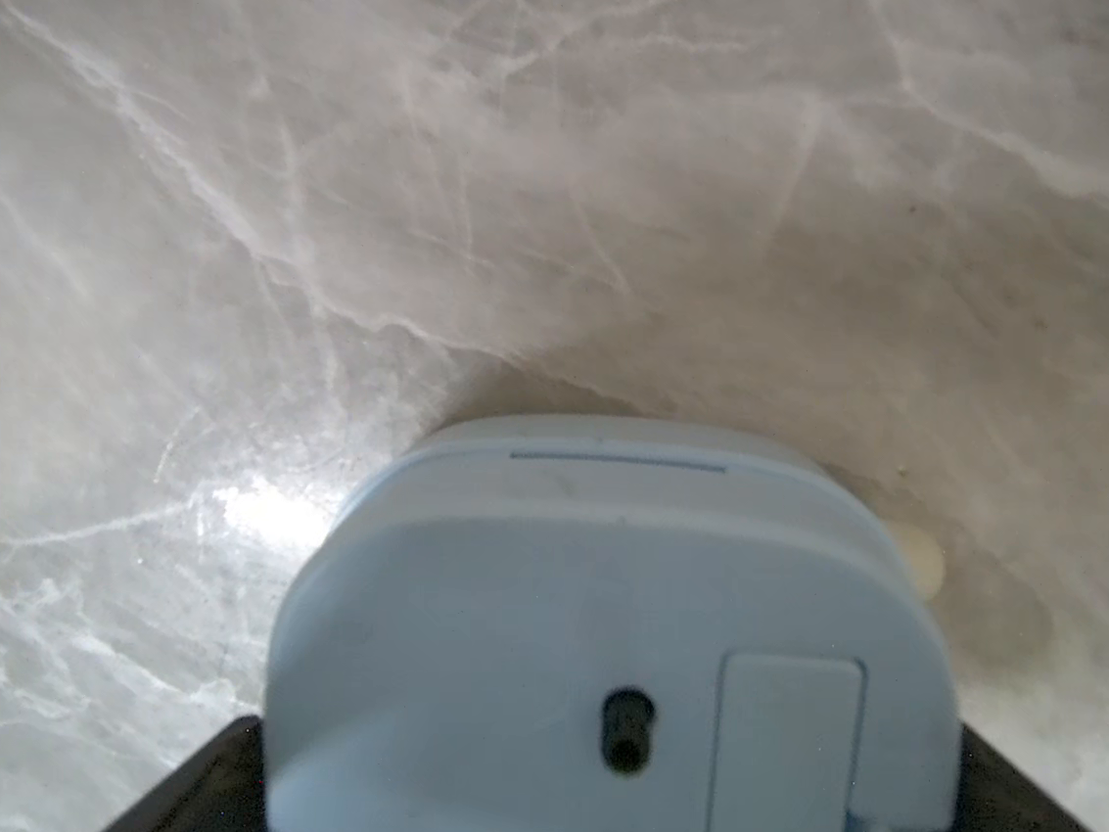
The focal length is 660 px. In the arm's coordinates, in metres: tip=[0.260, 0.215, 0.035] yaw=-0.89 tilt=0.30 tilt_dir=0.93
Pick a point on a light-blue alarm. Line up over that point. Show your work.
Light-blue alarm: pixel (521, 608)
Going straight down, the gripper lands at: (596, 756)
Error right in the picture ≈ -0.008 m
Error up in the picture ≈ 0.027 m
Picture right, in the arm's axes = (cos(yaw), sin(yaw)) = (cos(-0.89), sin(-0.89)) = (0.629, -0.777)
Picture up, in the arm's axes = (-sin(yaw), cos(yaw)) = (0.777, 0.629)
Move = error right × picture right + error up × picture up = -0.008 × (0.629, -0.777) + 0.027 × (0.777, 0.629) = (0.016, 0.023) m
New position = tip + move = (0.260, 0.215) + (0.016, 0.023) = (0.276, 0.238) m
Length of the move = √(0.016² + 0.023²) = 0.028 m
Lined up before moving (within 0.02 m)? 0.028 ≥ 0.02, so no
